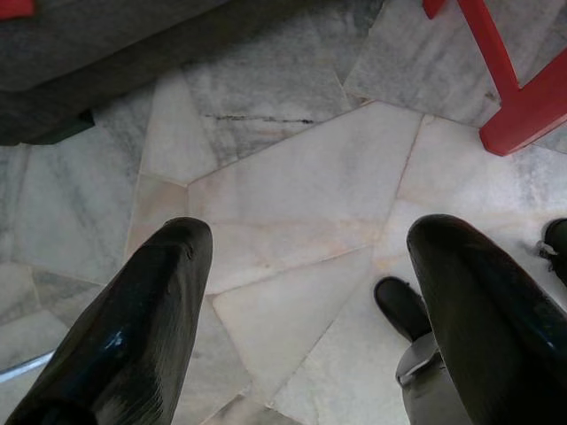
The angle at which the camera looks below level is 78°.
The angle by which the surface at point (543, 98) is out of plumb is 8°.
